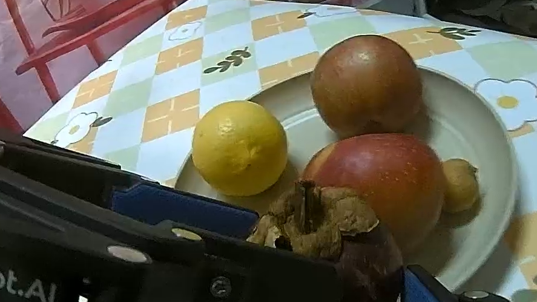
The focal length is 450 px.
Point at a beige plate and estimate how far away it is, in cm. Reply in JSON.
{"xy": [456, 123], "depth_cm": 25.7}
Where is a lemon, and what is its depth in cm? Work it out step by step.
Pixel: (238, 142)
Endpoints: (192, 148), (287, 148)
Apparent size = 287 - 192 = 95 px
Physical size: about 5.3 cm
Depth = focal length * physical size / apparent size = 450 * 5.3 / 95 = 25.1 cm
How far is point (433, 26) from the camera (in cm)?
37.2
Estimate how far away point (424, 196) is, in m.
0.18
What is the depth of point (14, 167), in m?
0.13
